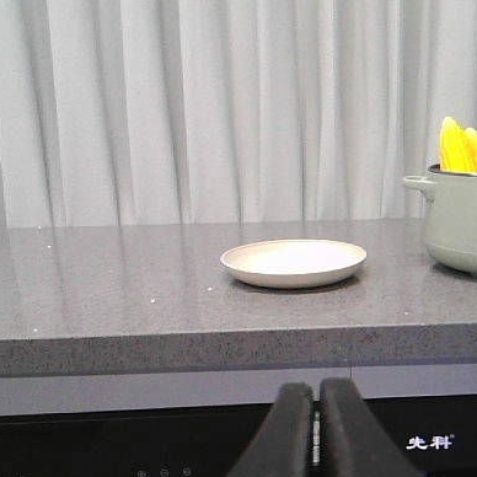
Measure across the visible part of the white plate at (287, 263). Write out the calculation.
Actual size ≈ 17.8 cm
Edge pixels: (227, 266), (363, 261)
Size in the image = √((363 − 227)² + (266 − 261)²) = 136 px
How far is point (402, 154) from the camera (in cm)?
121.2
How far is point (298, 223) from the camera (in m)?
1.268
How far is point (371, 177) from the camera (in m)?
1.277
